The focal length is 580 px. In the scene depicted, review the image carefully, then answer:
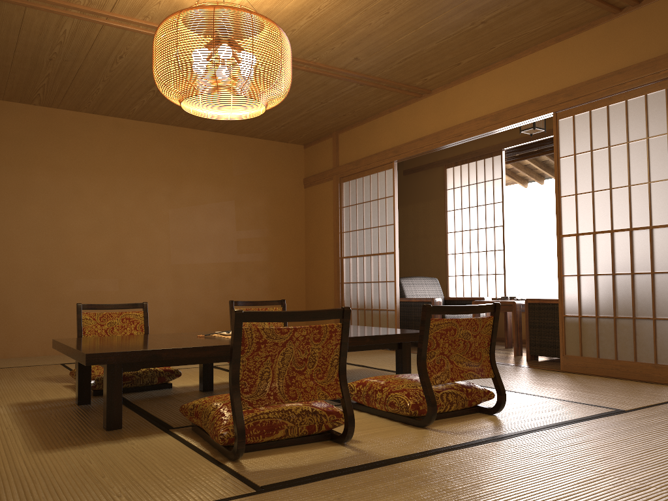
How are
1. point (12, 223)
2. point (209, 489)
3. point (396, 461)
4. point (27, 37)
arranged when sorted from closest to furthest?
point (209, 489)
point (396, 461)
point (27, 37)
point (12, 223)

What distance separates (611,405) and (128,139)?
210 inches

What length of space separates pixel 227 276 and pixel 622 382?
14.6ft

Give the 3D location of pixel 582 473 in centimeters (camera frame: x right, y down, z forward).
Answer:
(81, 69, 190)

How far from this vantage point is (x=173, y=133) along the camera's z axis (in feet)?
21.5

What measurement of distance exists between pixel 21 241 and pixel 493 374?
4850mm

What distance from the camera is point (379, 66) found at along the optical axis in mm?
4894

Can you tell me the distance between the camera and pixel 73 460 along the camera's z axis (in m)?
2.11

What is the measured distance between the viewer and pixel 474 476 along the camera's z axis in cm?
188

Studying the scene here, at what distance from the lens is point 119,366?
261 centimetres

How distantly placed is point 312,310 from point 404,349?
4.79 feet

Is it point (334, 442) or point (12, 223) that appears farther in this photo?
point (12, 223)

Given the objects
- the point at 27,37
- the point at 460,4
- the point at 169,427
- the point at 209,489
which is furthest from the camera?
the point at 27,37

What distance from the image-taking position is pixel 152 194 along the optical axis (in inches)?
252

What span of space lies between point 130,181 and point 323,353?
472 centimetres

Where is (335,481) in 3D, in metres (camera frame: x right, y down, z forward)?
(0.01, 0.70, 1.84)

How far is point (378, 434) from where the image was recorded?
2444mm

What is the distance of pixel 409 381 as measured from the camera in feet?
9.28

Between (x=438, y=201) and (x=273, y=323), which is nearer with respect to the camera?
(x=273, y=323)

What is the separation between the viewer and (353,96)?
5.64 m

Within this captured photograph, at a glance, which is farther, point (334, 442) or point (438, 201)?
point (438, 201)

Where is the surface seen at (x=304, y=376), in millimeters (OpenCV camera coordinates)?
(-111, 435, 2209)

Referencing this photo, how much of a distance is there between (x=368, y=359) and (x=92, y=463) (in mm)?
3260
